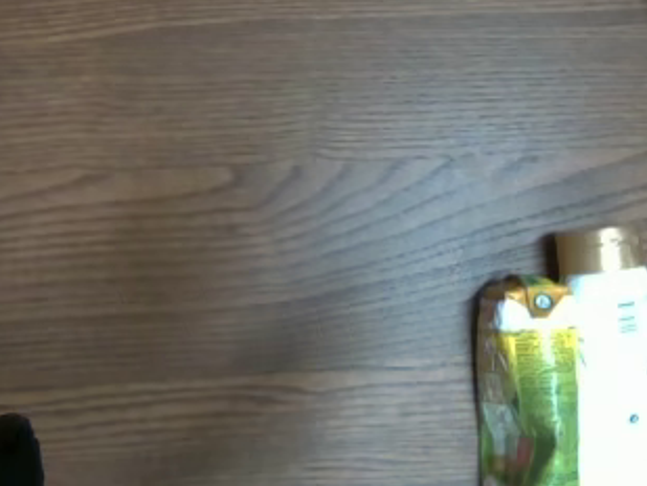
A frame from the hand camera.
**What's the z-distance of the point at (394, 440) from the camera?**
roughly 0.402 metres

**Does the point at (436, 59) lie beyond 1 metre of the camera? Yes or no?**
no

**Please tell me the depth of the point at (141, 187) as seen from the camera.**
roughly 0.409 metres

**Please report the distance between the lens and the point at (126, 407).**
roughly 0.403 metres

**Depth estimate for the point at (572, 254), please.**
roughly 0.380 metres

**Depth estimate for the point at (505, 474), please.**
roughly 0.373 metres

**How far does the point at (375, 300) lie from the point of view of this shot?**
roughly 0.406 metres

